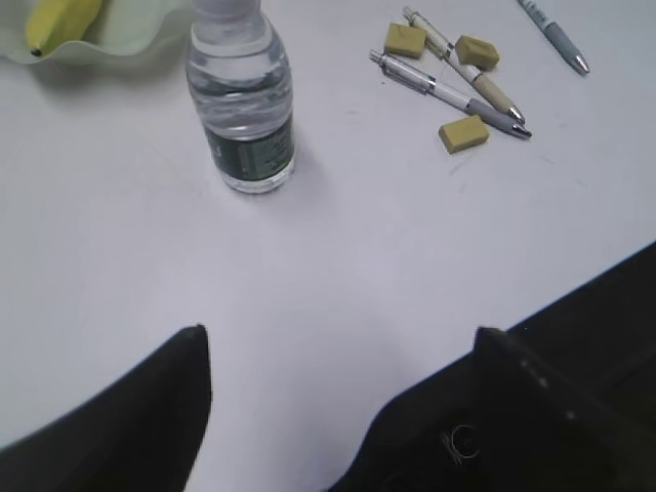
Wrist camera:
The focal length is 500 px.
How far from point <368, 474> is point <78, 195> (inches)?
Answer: 10.8 inches
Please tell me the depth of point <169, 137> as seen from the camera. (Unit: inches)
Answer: 15.3 inches
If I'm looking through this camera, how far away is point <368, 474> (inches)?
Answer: 12.0 inches
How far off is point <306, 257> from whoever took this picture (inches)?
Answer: 14.0 inches
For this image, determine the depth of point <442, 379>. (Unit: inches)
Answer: 12.9 inches
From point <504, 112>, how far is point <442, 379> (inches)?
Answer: 8.6 inches
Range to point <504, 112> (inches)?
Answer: 16.0 inches
